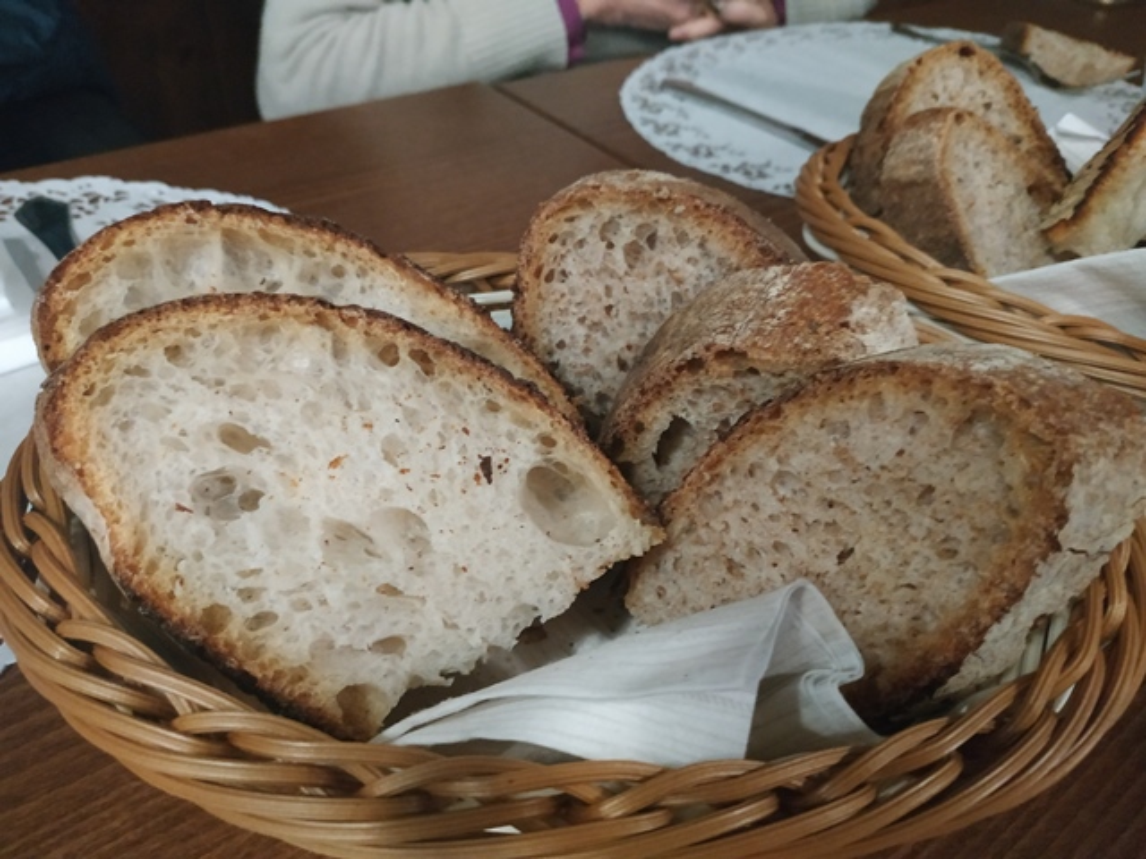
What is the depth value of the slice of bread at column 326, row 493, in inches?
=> About 12.5 inches.
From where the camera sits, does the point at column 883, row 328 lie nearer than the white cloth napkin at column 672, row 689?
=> No
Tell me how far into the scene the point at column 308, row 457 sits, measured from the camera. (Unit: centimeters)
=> 31.5 centimeters, roughly.
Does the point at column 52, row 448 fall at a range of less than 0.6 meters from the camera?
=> Yes
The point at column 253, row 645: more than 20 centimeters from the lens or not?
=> Yes
